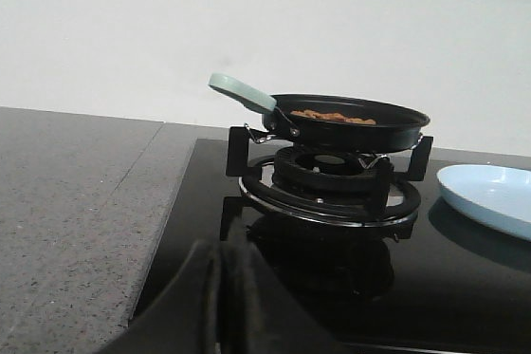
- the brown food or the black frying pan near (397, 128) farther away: The brown food.
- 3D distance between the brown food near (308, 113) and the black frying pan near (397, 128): 136 millimetres.
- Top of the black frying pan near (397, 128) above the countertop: 119 millimetres.
